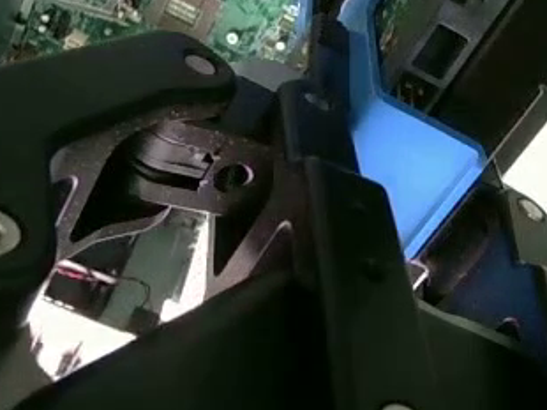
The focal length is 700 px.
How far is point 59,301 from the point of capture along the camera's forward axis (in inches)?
15.08

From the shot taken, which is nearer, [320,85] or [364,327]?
[364,327]

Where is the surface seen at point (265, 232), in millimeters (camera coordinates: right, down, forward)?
(-1, 4, 103)

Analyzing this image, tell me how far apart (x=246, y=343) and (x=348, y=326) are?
11 millimetres

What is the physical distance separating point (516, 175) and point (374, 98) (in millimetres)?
411

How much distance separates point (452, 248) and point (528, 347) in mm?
37

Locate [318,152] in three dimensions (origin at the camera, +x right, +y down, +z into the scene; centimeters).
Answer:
(0.7, -0.8, 10.5)

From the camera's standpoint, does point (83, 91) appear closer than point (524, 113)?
Yes

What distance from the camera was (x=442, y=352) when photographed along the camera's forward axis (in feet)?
0.283

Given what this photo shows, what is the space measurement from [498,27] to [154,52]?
6.2 centimetres

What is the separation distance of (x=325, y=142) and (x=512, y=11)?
4.5cm

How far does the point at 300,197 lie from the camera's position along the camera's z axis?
94mm

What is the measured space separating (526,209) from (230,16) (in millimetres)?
344

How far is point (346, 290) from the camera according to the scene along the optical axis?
0.079 metres

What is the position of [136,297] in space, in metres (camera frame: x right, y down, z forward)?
(-0.076, 0.052, 0.410)

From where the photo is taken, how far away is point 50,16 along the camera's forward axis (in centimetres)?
44.7

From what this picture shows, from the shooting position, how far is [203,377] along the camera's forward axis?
72mm

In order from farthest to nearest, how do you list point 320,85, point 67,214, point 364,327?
1. point 320,85
2. point 67,214
3. point 364,327

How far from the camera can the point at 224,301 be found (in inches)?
3.20

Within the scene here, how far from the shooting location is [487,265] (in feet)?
0.392

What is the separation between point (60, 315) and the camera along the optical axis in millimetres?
383

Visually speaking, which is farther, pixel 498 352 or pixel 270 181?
pixel 270 181

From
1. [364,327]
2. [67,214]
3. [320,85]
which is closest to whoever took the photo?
[364,327]
